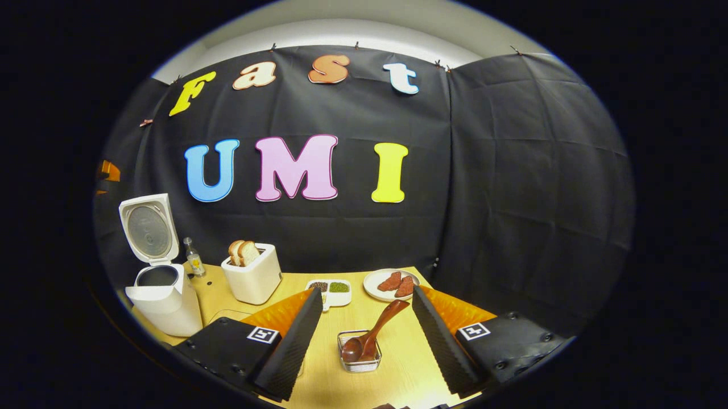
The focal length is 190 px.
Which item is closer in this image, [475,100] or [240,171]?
[240,171]

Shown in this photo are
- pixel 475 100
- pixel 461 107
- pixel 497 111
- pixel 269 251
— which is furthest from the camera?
pixel 461 107

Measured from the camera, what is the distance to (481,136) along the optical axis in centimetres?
72.7

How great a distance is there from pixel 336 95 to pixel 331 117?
144mm

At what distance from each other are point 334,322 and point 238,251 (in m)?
0.35

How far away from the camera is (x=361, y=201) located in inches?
31.30

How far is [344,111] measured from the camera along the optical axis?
0.71 meters

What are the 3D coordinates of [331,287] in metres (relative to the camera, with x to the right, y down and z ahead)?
(-0.117, 0.305, 0.561)

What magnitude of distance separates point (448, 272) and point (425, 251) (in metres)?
0.19

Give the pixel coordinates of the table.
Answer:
(392, 369)

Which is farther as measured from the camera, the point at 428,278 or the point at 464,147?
the point at 428,278

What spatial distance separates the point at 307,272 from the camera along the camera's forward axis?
2.544 ft

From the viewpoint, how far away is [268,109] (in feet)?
2.00

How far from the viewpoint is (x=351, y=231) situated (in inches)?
31.62

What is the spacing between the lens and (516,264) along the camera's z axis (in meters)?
0.55

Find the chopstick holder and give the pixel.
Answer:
[359,367]

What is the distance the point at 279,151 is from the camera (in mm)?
665

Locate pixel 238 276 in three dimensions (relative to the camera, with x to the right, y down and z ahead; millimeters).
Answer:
(-359, 215, 386)

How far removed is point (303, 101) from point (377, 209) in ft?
2.18

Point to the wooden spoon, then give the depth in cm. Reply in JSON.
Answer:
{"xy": [372, 335], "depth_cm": 24.8}
